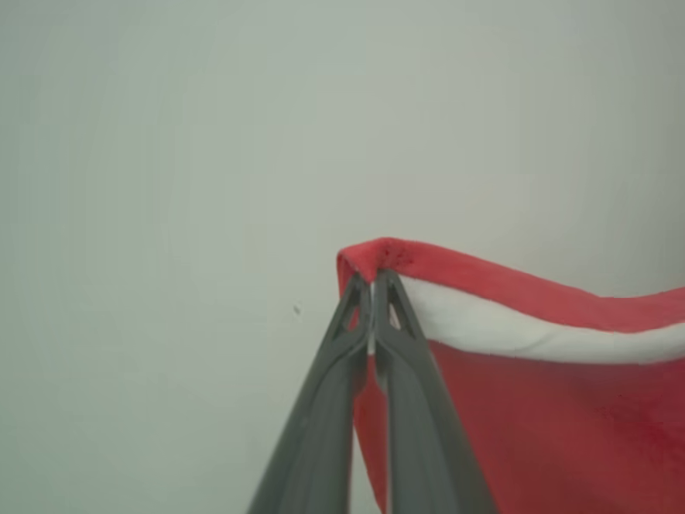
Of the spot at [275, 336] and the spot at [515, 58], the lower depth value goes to the spot at [275, 336].
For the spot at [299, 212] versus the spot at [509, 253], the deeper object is the spot at [509, 253].
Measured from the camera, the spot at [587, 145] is 53.0 centimeters away.
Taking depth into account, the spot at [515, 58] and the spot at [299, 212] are 36.0 centimeters apart.
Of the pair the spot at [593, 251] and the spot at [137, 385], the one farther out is the spot at [593, 251].
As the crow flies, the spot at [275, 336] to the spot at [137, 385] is 13.2 centimeters.
